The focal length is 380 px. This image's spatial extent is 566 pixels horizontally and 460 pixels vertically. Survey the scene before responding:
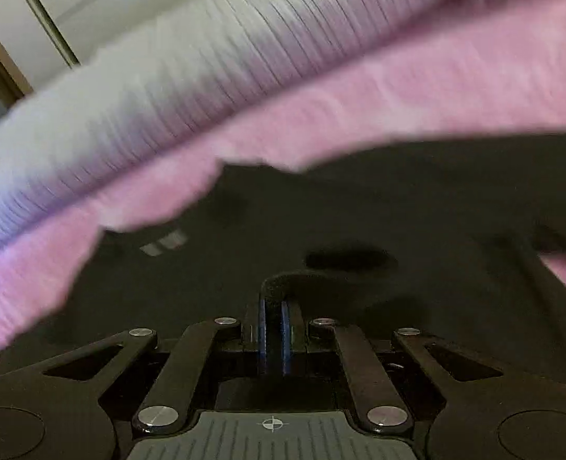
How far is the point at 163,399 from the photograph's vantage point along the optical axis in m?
0.059

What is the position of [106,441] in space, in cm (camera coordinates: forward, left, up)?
(4.8, 2.6, -3.3)

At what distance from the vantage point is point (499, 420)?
5.2cm

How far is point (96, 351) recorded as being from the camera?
0.235 ft

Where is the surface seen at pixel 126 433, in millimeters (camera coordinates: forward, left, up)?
(53, 25, -33)

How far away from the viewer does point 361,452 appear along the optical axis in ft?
0.162

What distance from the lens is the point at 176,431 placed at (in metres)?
0.054

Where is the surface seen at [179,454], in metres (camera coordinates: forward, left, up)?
(0.049, 0.015, -0.033)

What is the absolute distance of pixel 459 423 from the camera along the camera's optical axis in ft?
0.173

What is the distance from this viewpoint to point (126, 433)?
5.3 cm

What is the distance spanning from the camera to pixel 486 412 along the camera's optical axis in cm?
5.4

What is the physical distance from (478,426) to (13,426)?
0.074 m

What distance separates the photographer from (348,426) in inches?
2.16
